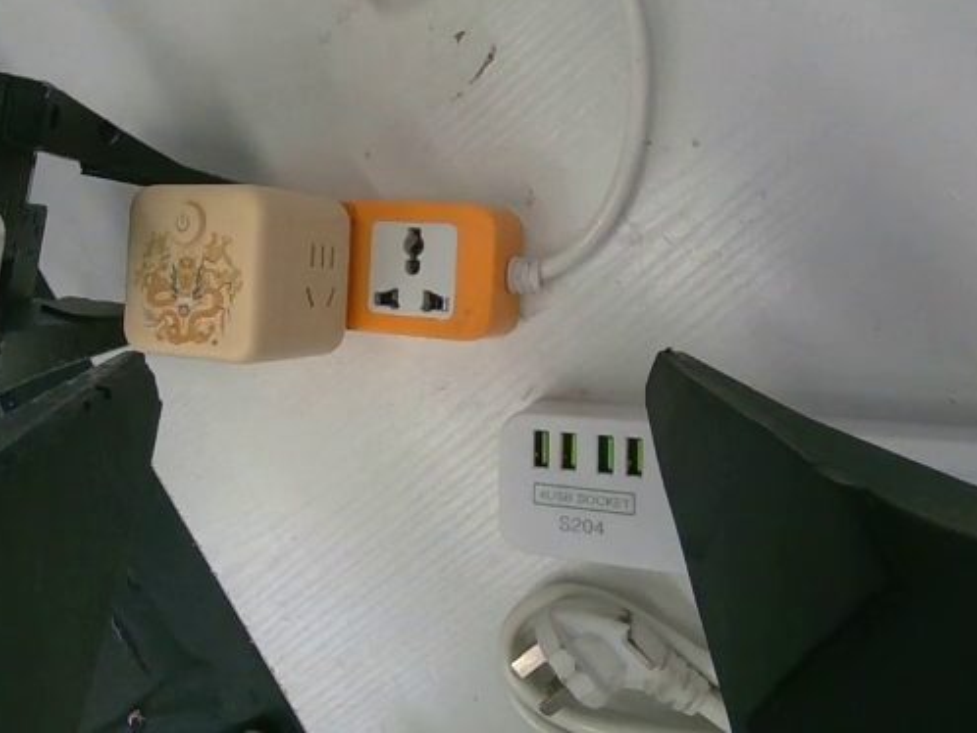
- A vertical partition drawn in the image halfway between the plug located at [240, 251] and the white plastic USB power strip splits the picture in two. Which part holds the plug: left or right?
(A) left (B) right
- (A) left
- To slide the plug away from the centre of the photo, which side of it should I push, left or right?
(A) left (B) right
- (B) right
